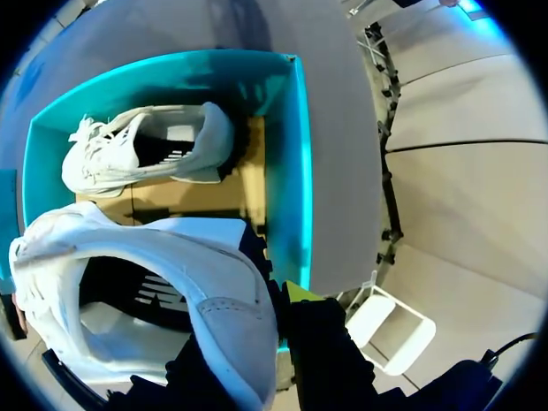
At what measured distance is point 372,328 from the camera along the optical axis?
89.7 cm

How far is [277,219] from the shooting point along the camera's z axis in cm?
22.1

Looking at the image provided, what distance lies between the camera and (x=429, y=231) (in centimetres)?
91.4

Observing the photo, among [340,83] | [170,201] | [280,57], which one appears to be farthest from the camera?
[340,83]

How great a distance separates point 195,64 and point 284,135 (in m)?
0.12

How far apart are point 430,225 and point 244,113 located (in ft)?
4.15

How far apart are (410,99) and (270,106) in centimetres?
150.2

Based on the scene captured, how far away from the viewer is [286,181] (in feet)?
0.60

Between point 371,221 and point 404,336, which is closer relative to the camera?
point 371,221

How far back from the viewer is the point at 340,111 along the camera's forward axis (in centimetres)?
30.1

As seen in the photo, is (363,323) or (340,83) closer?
(340,83)

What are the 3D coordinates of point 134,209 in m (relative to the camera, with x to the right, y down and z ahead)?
(-0.214, 0.004, 0.230)

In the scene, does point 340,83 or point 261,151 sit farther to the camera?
point 340,83

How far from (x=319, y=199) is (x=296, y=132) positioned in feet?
0.56

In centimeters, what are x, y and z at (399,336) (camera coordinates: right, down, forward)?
(87.1, 89.0, 82.9)

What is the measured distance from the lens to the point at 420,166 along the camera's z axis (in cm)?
84.8

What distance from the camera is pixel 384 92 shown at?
1207mm

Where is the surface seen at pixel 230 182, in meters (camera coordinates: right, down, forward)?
(-0.063, -0.033, 0.262)

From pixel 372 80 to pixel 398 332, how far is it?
1992 millimetres

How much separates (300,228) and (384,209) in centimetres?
142.7

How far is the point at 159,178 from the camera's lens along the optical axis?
0.777ft

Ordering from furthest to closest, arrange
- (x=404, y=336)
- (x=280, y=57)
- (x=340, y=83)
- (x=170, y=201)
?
(x=404, y=336), (x=340, y=83), (x=170, y=201), (x=280, y=57)

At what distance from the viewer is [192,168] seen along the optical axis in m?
0.18
